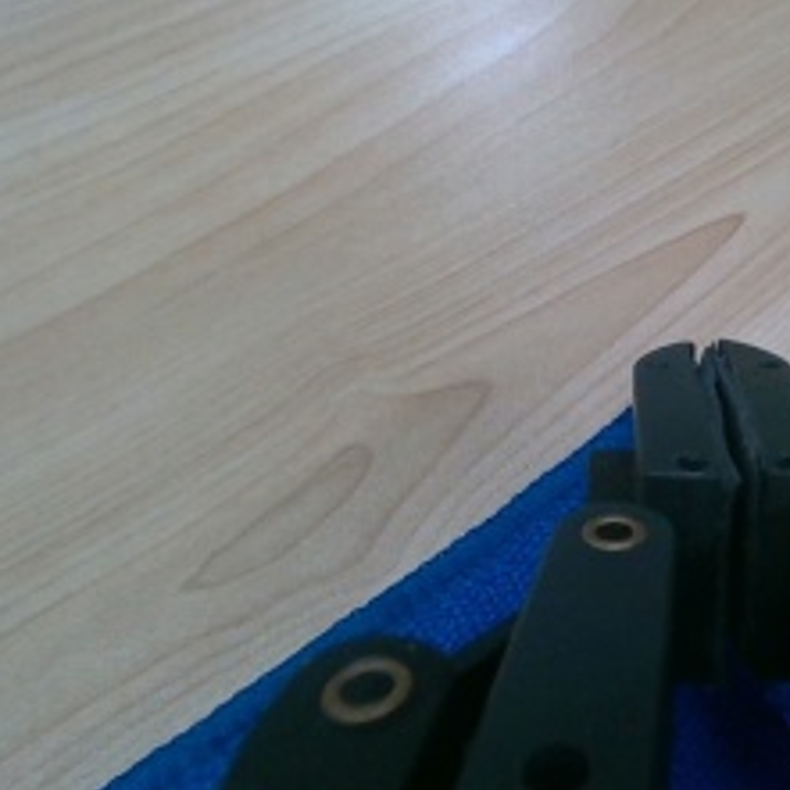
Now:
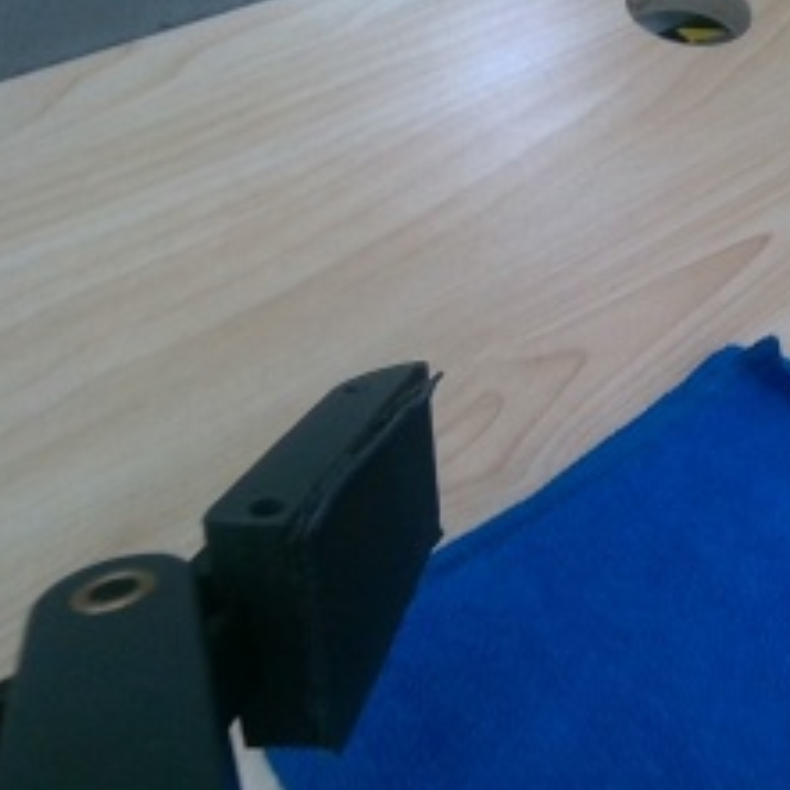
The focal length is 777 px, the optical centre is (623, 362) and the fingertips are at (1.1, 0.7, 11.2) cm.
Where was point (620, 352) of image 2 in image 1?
[537, 381]
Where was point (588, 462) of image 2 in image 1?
[454, 553]
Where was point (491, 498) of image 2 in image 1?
[339, 605]
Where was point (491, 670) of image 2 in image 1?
out of view
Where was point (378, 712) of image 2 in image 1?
out of view
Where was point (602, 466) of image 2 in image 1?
[468, 557]
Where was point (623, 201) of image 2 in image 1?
[553, 171]
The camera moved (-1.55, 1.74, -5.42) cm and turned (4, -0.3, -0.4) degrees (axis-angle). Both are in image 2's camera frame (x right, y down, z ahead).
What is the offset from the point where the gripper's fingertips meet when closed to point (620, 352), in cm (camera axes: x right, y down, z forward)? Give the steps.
Same point in image 1: (537, 381)
Lens distortion: small
Corrected for the turn = (537, 381) rotated by (-4, 0.3, 0.4) degrees = (540, 435)
Shift in y = 435 - 352 = 83 px
Pixels from centre = 435 - 362 = 73 px
Depth = (focal length * move down - pixels from centre * move ahead) / shift = (777 * 1.74 - 73 * (-5.42)) / 83 = (1351.98 - (-395.66)) / 83 = 1747.64 / 83 = 21.1 cm
Right of the camera = (x - centre x) * depth / focal length = (620 - 623) * 21.1 / 777 = -0.1 cm
Down from the camera = (y - centre y) * depth / focal length = (352 - 362) * 21.1 / 777 = -0.3 cm
From the fingertips = (right, down, depth) - fingertips = (-0.1, -0.3, 21.1) - (1.1, 0.7, 11.2) = (-1.2, -1.0, 9.9) cm
Between the fingers? no
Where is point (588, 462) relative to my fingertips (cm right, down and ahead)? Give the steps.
Same point in image 1: (454, 553)
Lens distortion: small
Corrected for the turn = (454, 553) rotated by (-4, 0.3, 0.4) degrees = (453, 610)
Shift in y = 610 - 462 = 148 px
Pixels from centre = 610 - 362 = 248 px
Depth = (focal length * move down - pixels from centre * move ahead) / shift = (777 * 1.74 - 248 * (-5.42)) / 148 = (1351.98 - (-1344.16)) / 148 = 2696.14 / 148 = 18.2 cm
Right of the camera = (x - centre x) * depth / focal length = (588 - 623) * 18.2 / 777 = -0.8 cm
Down from the camera = (y - centre y) * depth / focal length = (462 - 362) * 18.2 / 777 = 2.3 cm
From the fingertips = (right, down, depth) - fingertips = (-0.8, 2.3, 18.2) - (1.1, 0.7, 11.2) = (-1.9, 1.6, 7.0) cm
Between the fingers? no
